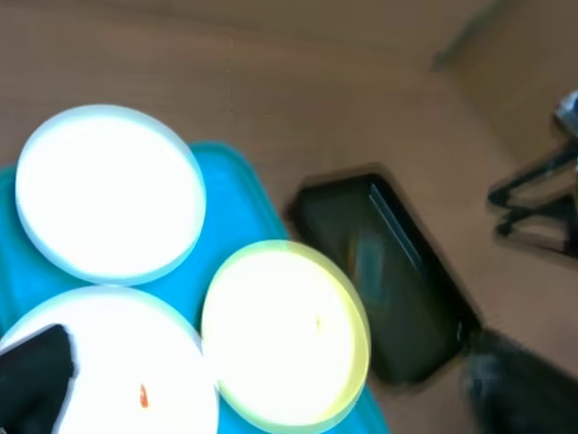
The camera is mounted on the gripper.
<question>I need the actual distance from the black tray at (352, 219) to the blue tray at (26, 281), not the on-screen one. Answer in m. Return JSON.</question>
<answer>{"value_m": 0.405}</answer>
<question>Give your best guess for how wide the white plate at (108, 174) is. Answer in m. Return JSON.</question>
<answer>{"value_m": 0.183}</answer>
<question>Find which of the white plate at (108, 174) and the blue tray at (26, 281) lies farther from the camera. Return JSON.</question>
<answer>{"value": "white plate"}</answer>
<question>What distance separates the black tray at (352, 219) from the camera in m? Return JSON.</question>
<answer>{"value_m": 0.620}</answer>
